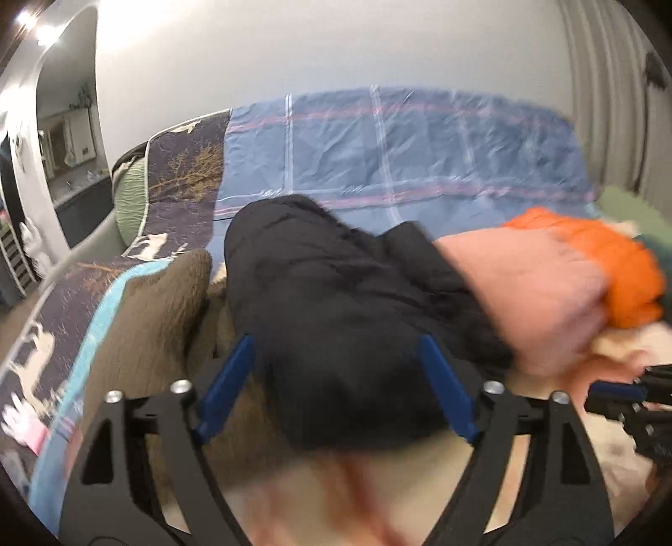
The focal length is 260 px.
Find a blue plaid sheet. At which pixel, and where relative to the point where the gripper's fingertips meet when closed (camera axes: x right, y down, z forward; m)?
(378, 160), offset (0.132, -0.371, 0.636)

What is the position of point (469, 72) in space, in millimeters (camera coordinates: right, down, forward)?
(571, -840, 769)

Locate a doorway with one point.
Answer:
(63, 147)

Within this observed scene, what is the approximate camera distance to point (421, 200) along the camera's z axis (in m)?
0.754

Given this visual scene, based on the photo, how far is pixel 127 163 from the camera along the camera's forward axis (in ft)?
2.719

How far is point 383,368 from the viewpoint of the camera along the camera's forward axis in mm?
119

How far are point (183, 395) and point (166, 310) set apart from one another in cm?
15.3

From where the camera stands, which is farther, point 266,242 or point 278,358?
point 266,242

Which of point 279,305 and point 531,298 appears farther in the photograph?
point 531,298

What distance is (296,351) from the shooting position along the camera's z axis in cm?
11.7

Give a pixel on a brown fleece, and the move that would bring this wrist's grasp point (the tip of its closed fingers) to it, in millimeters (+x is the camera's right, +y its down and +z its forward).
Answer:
[156,303], offset (-163, -2, 59)

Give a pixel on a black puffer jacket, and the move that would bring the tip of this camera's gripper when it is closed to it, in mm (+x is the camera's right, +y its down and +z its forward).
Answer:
(336,294), offset (0, -18, 27)

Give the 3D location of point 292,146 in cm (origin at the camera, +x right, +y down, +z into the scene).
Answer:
(-14.7, -39.4, 77.8)

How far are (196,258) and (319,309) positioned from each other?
0.695 ft

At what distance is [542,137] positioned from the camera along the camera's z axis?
71.1 cm

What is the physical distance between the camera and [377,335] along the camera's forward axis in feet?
0.441

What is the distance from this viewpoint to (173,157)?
2.692ft

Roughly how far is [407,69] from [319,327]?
3.611 ft

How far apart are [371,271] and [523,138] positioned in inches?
39.98

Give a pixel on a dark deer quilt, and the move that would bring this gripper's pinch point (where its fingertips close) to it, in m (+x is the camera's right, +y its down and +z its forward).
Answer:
(181, 168), offset (-0.609, -0.417, 0.696)

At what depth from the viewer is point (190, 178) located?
0.829m

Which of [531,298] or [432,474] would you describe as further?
[531,298]
